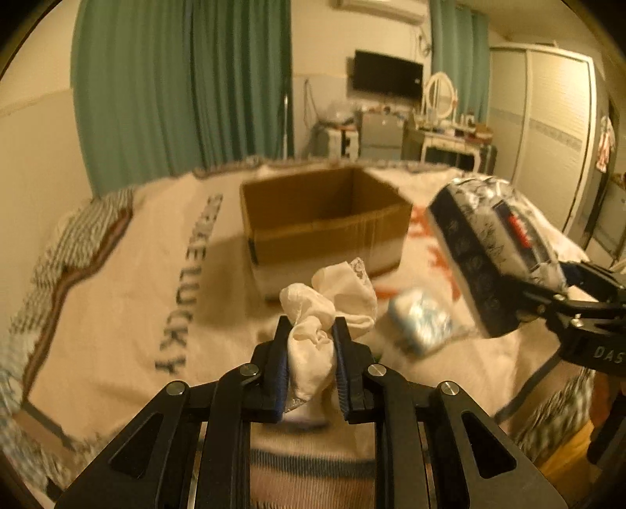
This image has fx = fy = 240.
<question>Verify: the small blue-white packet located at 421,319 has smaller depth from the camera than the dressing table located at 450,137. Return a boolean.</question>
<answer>true</answer>
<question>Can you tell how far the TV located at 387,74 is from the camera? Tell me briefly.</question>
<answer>The distance between the lens and the TV located at 387,74 is 166.1 cm.</answer>
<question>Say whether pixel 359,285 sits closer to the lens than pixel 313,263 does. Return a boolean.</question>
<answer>true</answer>
